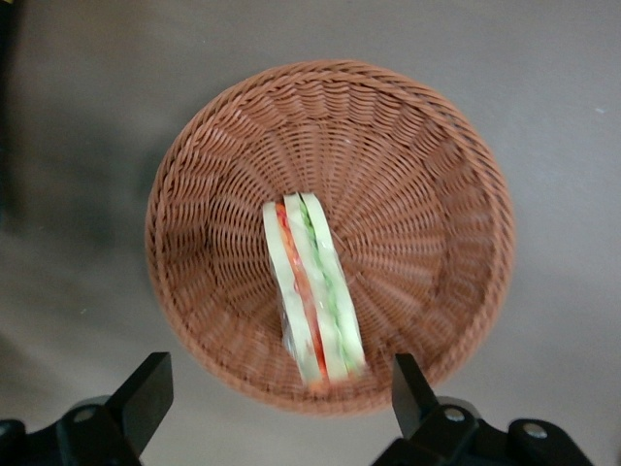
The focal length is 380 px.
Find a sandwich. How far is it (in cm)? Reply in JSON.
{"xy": [320, 322], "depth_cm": 26.4}
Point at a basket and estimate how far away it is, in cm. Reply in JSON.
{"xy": [406, 180], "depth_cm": 32.4}
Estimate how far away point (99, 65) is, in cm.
32.9
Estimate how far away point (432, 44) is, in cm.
31.1
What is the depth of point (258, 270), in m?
0.35
